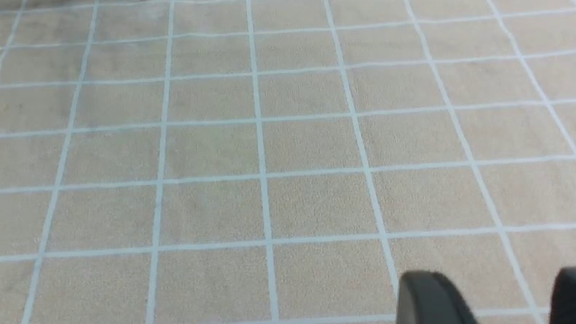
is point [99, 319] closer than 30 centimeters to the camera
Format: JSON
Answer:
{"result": true}
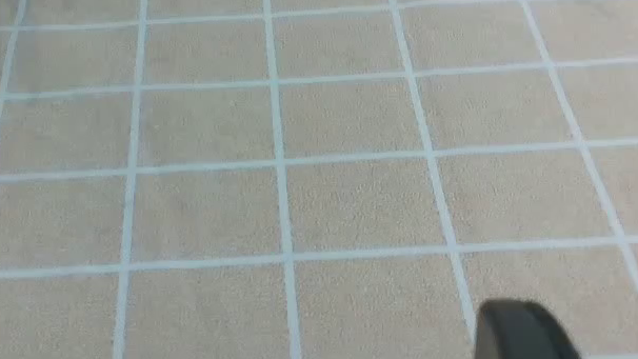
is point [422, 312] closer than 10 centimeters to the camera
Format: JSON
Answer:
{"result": false}
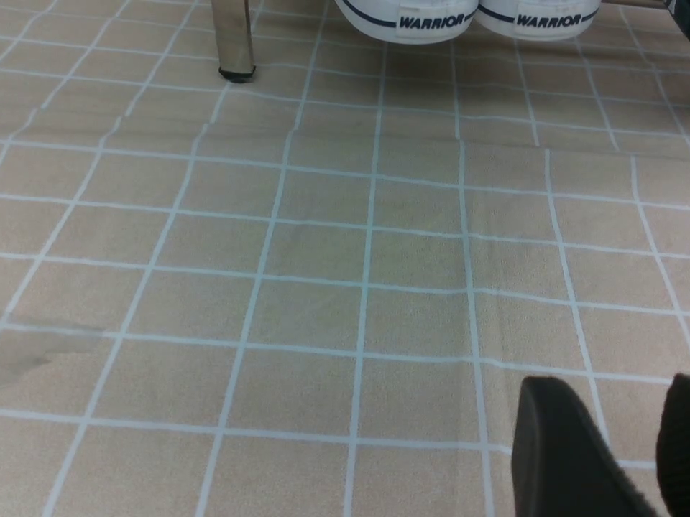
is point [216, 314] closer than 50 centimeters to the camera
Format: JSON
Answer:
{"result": true}
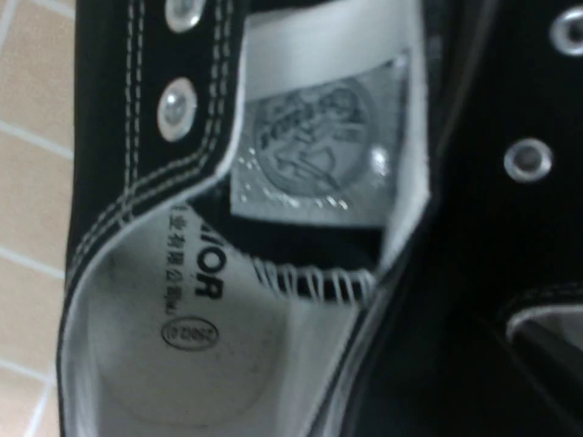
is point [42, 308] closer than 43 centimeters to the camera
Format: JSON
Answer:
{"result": true}
